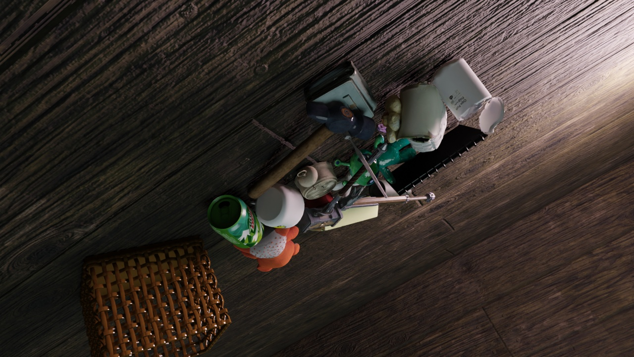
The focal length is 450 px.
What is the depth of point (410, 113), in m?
0.841
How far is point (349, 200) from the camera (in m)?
0.962
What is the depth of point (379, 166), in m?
0.998
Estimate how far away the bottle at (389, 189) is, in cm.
126.8
